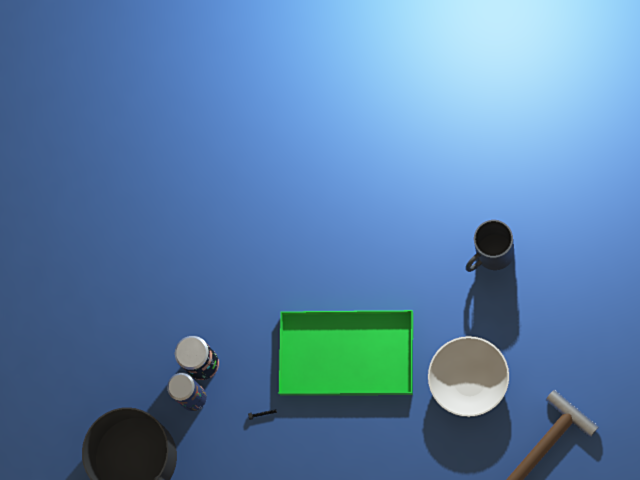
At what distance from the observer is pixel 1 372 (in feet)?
12.241

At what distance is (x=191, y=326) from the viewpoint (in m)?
3.705

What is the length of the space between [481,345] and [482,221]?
259mm

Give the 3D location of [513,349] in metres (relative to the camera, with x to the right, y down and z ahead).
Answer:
(0.376, 0.213, 3.611)

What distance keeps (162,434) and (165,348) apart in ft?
0.568

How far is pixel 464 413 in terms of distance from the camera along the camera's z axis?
3554mm

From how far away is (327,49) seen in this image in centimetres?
381.7

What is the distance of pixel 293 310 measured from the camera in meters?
3.687

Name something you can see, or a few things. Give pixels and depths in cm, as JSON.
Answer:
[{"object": "can", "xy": [186, 392], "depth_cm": 353.4}, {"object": "tray", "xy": [346, 353], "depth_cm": 364.8}]

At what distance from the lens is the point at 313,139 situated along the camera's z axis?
3772 millimetres

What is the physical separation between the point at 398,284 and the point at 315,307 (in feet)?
0.560

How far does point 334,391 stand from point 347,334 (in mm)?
116

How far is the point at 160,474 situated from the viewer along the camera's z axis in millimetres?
3540

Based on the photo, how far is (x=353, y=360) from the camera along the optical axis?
11.951ft

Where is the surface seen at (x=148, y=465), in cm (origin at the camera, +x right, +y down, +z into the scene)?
(-33.6, 44.2, 364.1)
